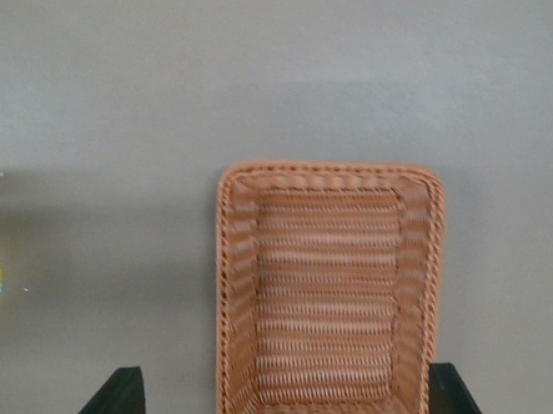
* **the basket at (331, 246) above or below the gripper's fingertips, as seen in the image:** above
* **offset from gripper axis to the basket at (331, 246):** 3.0 cm to the right and 4.7 cm down
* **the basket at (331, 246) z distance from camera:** 58.4 cm
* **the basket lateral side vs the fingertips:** right
